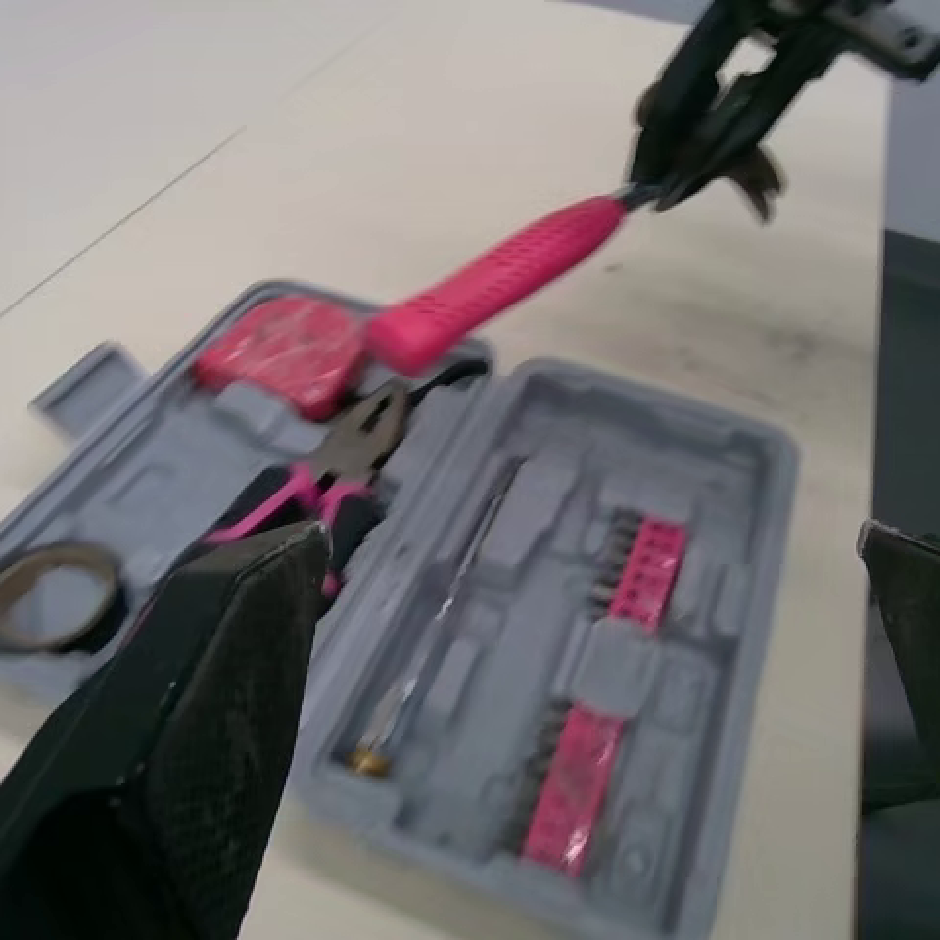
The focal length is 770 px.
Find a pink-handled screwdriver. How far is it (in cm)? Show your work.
Location: (414, 331)
Edges: (497, 246), (530, 295)
Span in pixels = √((530 − 497)² + (295 − 246)²) = 59 px
True span ≈ 1.9 cm
Distance = focal length × true span ÷ span in pixels = 770 × 1.9 ÷ 59 = 24.8 cm
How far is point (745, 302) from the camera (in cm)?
39.5
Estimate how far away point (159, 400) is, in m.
0.300
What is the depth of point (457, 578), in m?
0.259
